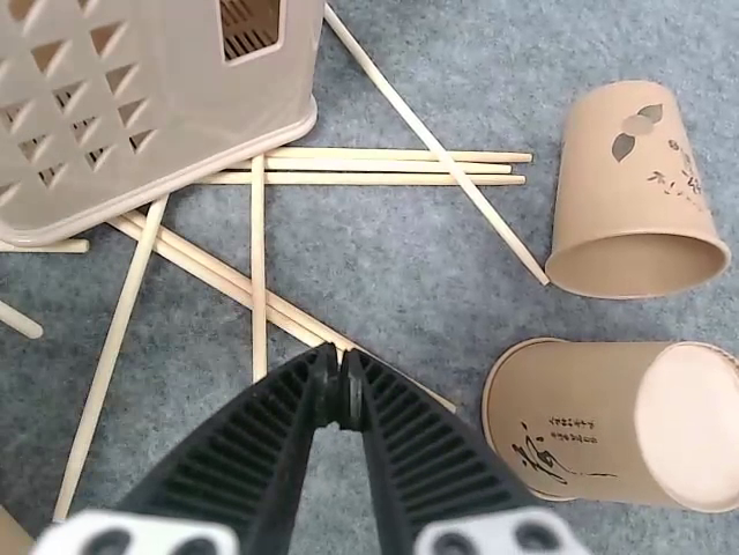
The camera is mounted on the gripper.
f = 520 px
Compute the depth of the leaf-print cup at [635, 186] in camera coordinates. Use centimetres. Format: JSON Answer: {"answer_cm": 21.7}
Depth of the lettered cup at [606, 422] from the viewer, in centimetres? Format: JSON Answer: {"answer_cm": 17.1}
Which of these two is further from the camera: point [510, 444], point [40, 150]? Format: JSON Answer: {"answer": "point [510, 444]"}
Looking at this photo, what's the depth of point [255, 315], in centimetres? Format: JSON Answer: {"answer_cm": 22.1}
